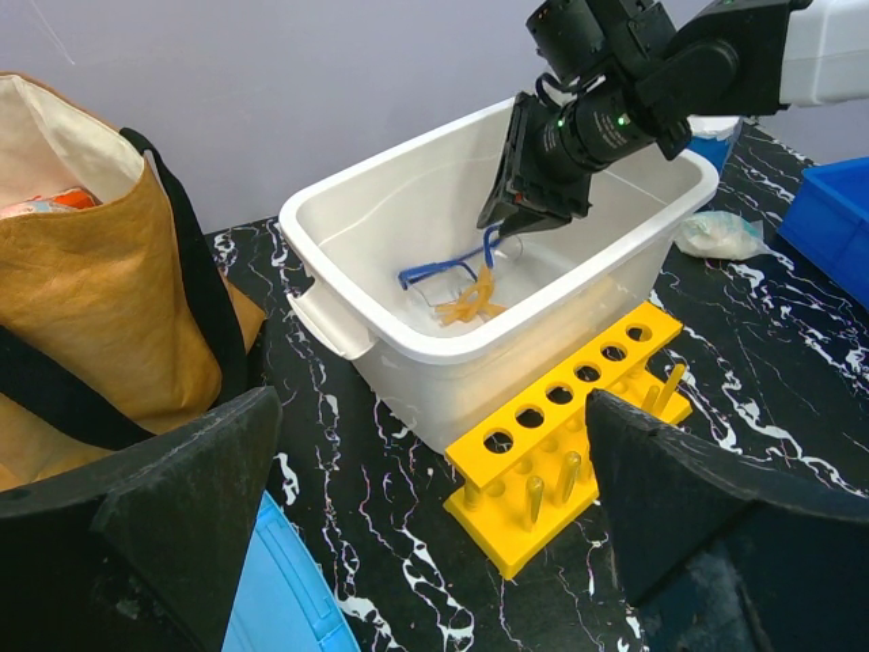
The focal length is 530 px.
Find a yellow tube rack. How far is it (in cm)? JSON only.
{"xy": [513, 447], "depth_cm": 37.6}
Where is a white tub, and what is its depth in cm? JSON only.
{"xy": [402, 209], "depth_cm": 51.8}
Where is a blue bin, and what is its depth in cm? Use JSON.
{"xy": [824, 224], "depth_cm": 58.3}
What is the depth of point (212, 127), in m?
0.62
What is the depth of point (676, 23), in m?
0.76
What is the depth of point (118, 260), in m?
0.31
